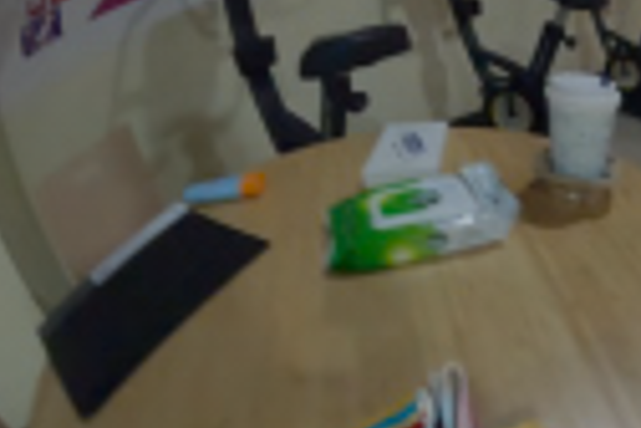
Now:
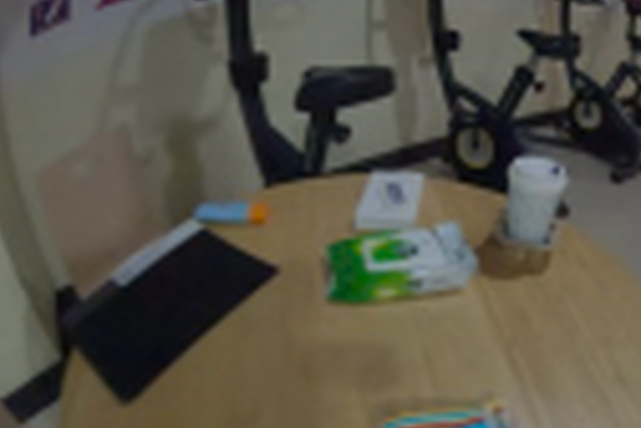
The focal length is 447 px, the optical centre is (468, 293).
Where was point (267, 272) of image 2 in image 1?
[256, 247]
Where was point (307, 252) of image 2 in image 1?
[306, 219]
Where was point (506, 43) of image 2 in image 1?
[529, 2]
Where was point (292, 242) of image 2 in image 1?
[290, 210]
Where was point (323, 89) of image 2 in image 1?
[328, 52]
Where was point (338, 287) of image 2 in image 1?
[339, 254]
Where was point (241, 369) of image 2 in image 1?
[214, 369]
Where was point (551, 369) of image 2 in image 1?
[633, 337]
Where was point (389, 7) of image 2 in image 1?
out of view
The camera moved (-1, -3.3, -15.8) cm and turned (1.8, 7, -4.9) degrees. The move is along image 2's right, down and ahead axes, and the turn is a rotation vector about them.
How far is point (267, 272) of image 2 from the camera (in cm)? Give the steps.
Match in image 1: (256, 247)
Lens distortion: too large to triangulate
Depth by eye ≈ 62.0 cm
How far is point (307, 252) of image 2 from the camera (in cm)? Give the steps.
Match in image 1: (306, 219)
Lens distortion: too large to triangulate
Depth by eye ≈ 67.7 cm
